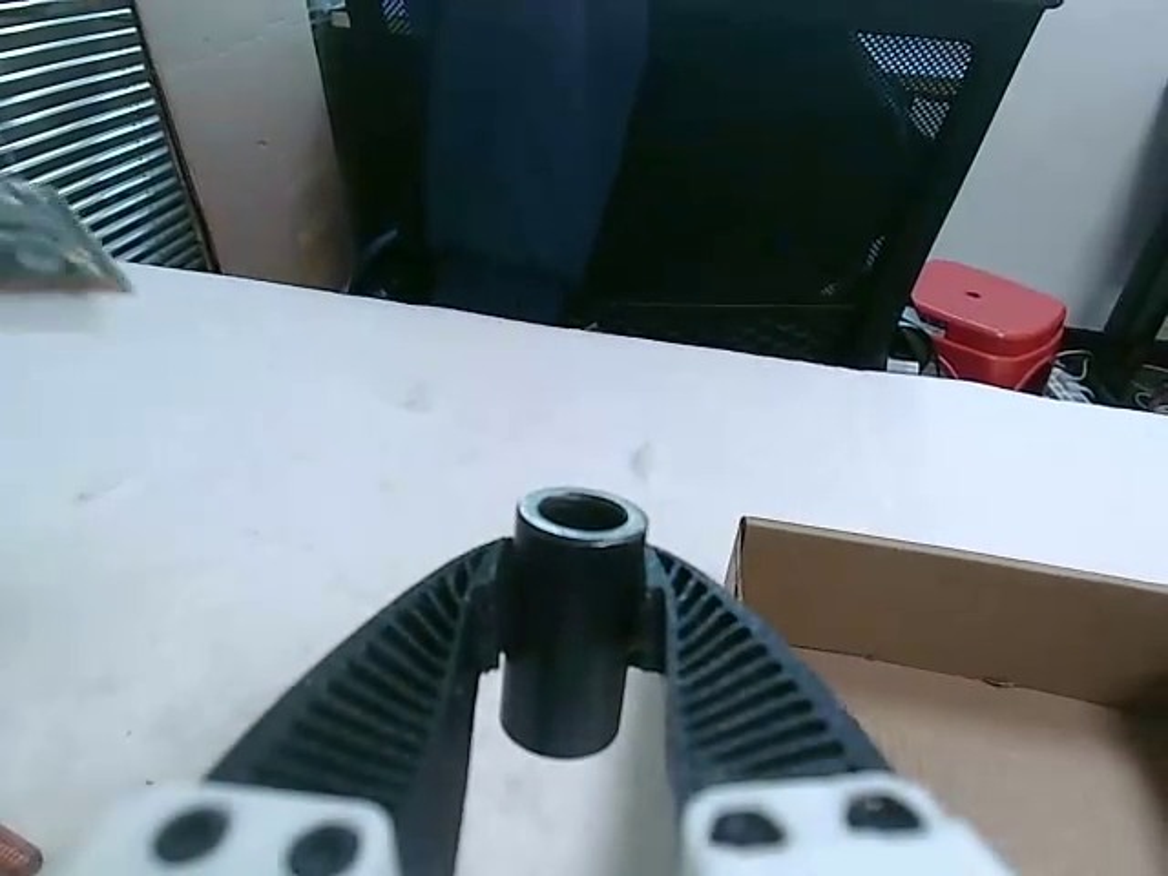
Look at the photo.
[request] How wide does the hand have to open to take the upright black sleeve, in mm? Format: JSON
[reply] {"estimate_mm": 22}
[request] Roughly how long would you say the upright black sleeve is, in mm? Format: JSON
[reply] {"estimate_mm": 42}
[request] In this image, which is closer: the upright black sleeve or the cardboard box? Format: JSON
[reply] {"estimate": "upright black sleeve"}
